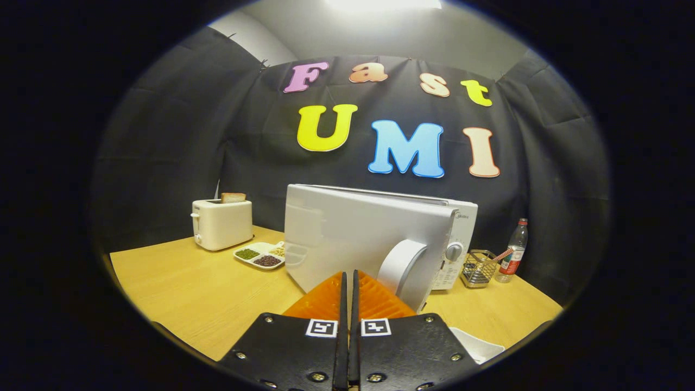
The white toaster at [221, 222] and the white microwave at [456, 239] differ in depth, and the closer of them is the white microwave.
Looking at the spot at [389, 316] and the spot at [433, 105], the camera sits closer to the spot at [389, 316].
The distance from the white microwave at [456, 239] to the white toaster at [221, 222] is 59.7 cm.
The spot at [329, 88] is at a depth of 79.8 cm.
